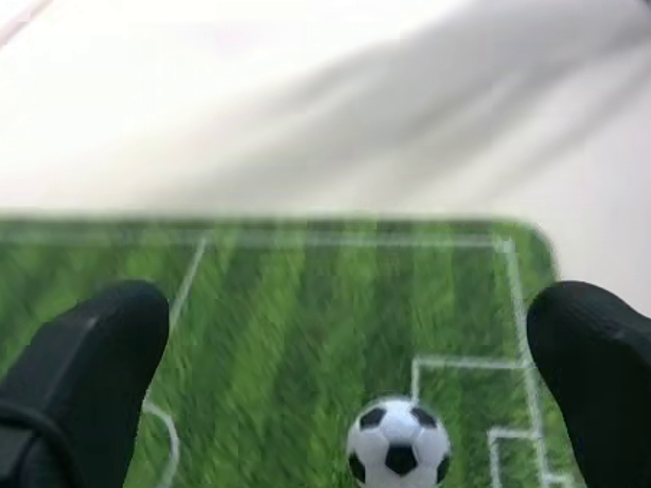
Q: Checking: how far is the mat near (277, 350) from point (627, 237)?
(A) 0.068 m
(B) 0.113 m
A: B
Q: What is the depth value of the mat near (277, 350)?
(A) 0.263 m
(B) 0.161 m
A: B
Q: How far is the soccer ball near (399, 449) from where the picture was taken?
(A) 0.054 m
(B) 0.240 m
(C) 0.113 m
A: C
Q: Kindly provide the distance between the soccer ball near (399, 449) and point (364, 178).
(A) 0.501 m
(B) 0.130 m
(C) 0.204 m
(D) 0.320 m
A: B
